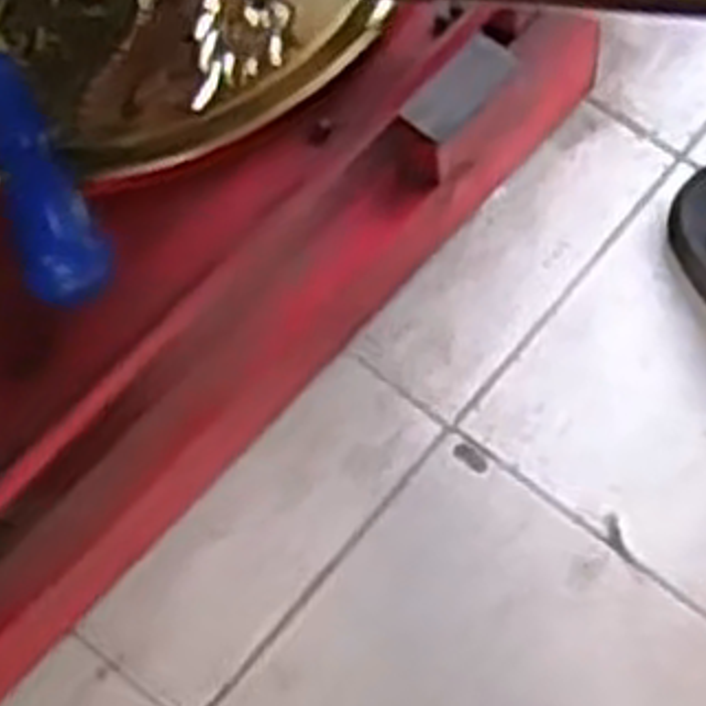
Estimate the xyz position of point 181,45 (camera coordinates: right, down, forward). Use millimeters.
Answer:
(-58, -105, 593)

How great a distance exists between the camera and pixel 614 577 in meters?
0.842

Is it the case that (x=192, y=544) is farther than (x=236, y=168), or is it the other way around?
(x=192, y=544)

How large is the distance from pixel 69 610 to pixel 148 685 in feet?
0.182

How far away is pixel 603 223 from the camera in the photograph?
92.7 centimetres

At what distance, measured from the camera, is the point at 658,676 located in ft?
2.695

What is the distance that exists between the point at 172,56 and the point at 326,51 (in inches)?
2.08

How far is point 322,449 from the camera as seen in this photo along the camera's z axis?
2.893ft

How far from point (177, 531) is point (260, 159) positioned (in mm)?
342

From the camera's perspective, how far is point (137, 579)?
865 mm

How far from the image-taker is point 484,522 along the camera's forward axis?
2.809 ft

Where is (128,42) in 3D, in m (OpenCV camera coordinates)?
(-0.076, -0.106, 0.592)

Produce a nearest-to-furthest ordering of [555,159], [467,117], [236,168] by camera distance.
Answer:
[236,168] → [467,117] → [555,159]

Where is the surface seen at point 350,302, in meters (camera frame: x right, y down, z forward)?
(-0.001, -0.025, 0.867)

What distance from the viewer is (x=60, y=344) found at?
0.556 meters

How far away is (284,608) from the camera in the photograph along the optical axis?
85.1cm

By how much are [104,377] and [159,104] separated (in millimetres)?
99

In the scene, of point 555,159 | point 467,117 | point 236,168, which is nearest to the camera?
point 236,168

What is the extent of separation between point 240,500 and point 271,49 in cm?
33.8

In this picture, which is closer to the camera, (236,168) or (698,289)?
(236,168)

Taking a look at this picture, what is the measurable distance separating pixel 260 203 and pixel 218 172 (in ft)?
0.056

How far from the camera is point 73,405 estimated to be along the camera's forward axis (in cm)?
54.9
